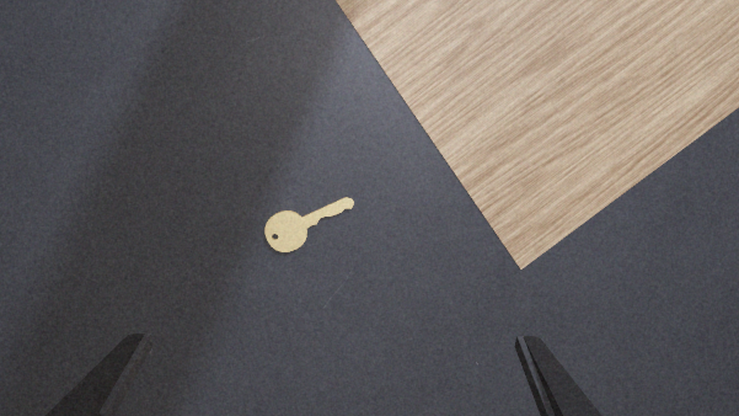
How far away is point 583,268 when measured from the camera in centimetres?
34.4

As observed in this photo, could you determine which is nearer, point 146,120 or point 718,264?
point 146,120

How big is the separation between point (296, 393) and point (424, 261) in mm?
122

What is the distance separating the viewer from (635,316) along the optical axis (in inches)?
14.00

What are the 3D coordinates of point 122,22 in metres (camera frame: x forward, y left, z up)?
(0.278, 0.139, 0.104)

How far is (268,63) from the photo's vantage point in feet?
0.961

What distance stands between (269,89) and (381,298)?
14.9cm

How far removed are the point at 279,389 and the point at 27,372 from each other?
0.155 m

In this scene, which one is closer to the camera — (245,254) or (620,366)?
(245,254)

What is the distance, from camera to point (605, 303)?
35.1cm

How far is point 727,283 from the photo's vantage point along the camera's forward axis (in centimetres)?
36.1

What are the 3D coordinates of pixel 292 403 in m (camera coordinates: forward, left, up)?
(0.331, 0.052, -0.130)

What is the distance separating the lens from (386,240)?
321mm

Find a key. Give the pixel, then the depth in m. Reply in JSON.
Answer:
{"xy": [298, 224], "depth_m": 0.308}

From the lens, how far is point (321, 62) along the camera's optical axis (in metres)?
0.297

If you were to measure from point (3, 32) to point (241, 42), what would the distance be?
0.128 m

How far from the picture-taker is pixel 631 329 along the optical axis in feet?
1.171
